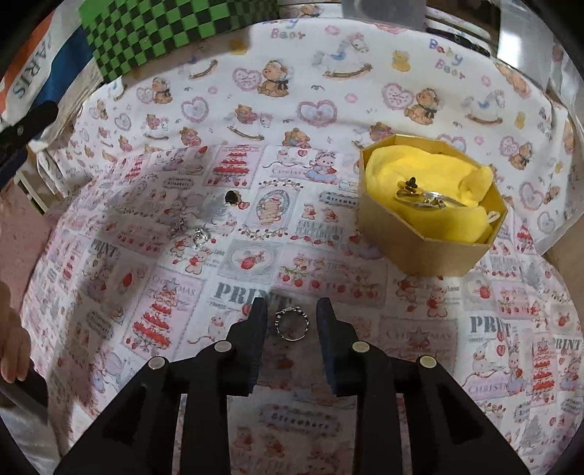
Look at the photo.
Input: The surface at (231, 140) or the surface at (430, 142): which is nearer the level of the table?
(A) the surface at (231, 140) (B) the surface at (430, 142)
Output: A
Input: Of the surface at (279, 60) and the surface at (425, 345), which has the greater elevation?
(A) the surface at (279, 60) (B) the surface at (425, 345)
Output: A
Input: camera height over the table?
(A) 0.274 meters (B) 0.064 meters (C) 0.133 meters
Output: C
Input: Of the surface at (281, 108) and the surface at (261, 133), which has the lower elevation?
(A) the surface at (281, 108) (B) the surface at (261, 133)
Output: B
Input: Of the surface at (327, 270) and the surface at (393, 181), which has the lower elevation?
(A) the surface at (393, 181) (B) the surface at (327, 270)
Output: B
